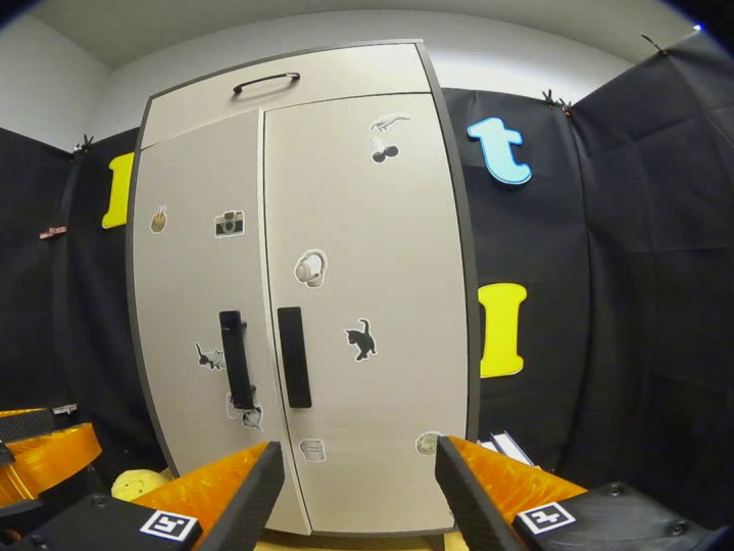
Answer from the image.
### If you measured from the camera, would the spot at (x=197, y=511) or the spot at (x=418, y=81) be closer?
The spot at (x=197, y=511).

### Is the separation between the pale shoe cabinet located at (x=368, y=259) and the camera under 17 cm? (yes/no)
No.

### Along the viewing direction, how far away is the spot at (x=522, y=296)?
93.0 cm.

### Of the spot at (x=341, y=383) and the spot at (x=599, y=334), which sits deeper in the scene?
The spot at (x=599, y=334).

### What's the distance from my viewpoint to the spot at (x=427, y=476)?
38.6 cm.

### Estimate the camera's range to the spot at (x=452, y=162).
41.3 cm.

